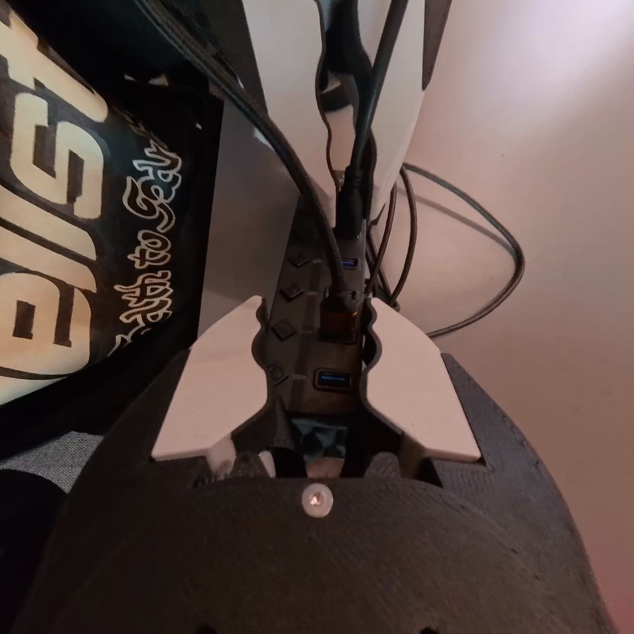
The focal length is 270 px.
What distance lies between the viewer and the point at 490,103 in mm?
234

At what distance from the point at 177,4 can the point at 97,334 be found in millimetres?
217

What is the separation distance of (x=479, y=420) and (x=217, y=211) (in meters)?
0.21

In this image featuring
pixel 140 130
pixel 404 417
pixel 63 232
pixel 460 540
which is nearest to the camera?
pixel 460 540

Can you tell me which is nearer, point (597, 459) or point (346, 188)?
point (346, 188)

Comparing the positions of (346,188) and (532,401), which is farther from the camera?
(532,401)

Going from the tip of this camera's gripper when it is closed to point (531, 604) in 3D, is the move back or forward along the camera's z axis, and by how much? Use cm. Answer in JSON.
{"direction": "back", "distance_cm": 10.6}

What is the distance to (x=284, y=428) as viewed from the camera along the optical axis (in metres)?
0.10

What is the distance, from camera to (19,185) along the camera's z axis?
16.0 cm

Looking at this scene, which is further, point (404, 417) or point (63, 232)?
point (63, 232)

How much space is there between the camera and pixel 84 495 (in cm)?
5.4

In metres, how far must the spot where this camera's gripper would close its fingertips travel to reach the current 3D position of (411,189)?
0.14

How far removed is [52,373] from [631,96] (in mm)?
519

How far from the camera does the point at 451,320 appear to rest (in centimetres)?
20.8

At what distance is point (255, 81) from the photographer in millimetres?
102

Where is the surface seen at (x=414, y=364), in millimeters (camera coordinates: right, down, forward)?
(32, 16, 87)

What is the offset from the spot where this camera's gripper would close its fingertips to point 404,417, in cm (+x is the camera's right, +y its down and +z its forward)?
(2.3, 3.5, -7.5)

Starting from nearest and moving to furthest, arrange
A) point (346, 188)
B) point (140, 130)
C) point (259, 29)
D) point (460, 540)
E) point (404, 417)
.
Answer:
point (460, 540) < point (404, 417) < point (259, 29) < point (346, 188) < point (140, 130)

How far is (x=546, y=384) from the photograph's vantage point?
0.21 meters

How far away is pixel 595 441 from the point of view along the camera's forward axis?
20.6cm

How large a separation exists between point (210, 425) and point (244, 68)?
0.412 feet

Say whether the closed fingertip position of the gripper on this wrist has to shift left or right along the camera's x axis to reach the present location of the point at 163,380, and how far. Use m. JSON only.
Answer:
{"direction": "left", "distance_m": 0.046}

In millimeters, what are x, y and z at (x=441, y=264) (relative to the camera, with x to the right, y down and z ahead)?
(100, -42, 213)

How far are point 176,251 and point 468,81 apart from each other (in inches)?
11.45

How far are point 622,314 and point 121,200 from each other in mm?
407

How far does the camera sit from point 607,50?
0.25 meters

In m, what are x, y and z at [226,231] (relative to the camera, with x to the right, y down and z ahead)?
(-0.069, -0.064, 0.201)
